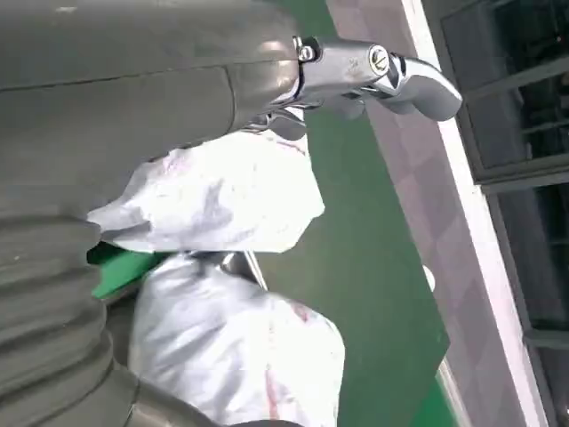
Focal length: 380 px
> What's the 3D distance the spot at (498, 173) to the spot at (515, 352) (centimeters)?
~107.2 cm
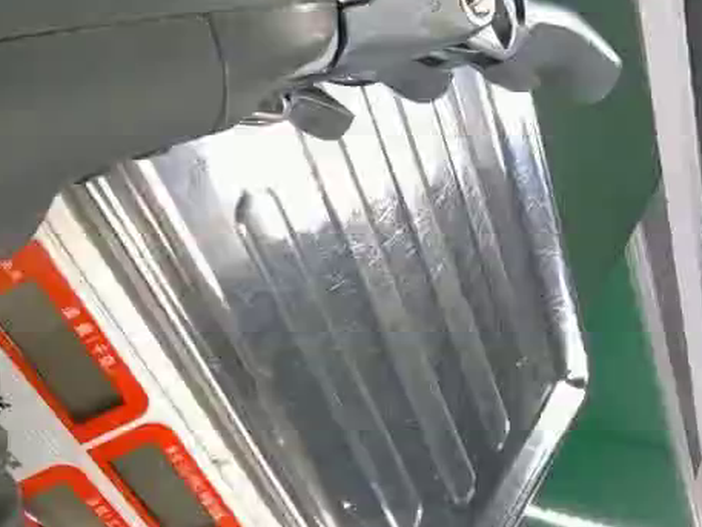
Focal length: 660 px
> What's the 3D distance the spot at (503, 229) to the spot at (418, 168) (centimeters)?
~8.3 cm
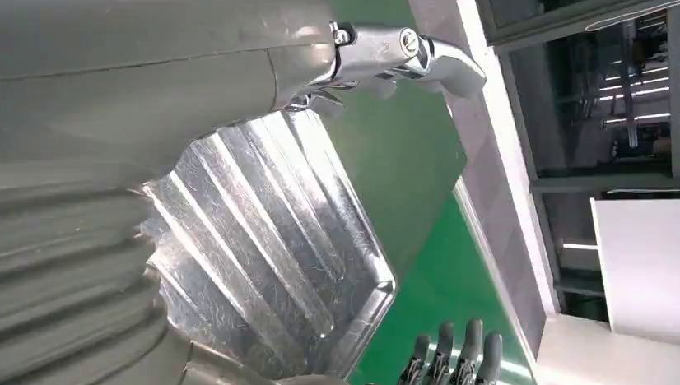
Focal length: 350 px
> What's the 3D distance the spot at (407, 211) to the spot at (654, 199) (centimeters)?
~198.7 cm
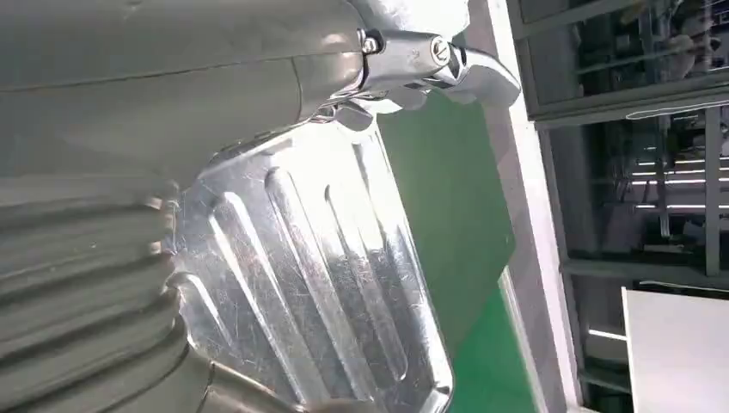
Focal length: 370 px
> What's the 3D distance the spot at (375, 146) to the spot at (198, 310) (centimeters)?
~18.2 cm
